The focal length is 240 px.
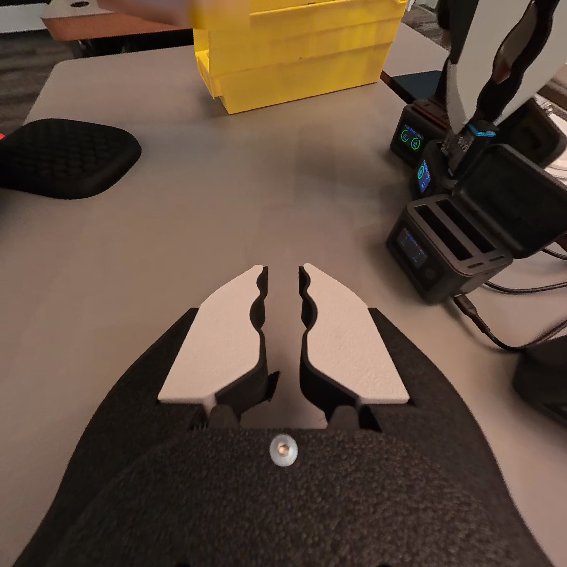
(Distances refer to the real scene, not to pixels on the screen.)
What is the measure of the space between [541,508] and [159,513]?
0.21m

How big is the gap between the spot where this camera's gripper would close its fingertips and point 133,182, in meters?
0.26

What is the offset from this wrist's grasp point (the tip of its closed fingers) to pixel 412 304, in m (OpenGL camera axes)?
(0.109, -0.027, -0.058)

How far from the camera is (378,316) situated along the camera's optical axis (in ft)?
0.30

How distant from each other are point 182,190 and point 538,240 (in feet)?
1.05

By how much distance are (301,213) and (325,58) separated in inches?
10.63

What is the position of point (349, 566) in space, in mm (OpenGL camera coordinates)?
(10, -43, -36)

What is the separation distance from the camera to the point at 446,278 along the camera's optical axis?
0.554ft

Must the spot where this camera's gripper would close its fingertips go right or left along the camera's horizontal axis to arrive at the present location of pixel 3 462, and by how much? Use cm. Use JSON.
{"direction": "left", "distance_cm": 18.0}

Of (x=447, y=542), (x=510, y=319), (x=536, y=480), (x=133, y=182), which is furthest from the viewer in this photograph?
(x=133, y=182)

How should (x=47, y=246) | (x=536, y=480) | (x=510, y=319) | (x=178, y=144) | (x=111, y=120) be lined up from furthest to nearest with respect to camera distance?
(x=111, y=120) → (x=178, y=144) → (x=47, y=246) → (x=510, y=319) → (x=536, y=480)

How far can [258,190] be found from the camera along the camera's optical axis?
0.28 metres

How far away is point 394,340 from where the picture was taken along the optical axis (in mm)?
80

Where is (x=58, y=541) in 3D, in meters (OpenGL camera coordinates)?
(-0.039, -0.045, -0.041)

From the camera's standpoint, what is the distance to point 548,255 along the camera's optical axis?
223 mm

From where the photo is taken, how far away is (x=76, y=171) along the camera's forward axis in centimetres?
27.1

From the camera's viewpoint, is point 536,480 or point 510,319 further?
point 510,319

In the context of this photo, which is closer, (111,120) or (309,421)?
(309,421)

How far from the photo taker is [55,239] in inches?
9.69

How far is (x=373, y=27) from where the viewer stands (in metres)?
0.33

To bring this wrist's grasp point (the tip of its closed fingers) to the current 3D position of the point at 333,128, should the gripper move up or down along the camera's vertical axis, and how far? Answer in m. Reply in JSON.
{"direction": "up", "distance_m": 0.214}

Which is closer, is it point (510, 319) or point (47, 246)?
point (510, 319)

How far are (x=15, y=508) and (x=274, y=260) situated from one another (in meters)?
0.23

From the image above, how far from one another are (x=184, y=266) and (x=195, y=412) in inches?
7.39

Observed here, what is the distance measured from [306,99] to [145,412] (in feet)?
1.53

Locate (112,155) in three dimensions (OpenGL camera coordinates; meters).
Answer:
(-0.206, 0.155, -0.287)

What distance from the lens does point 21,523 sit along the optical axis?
138 millimetres
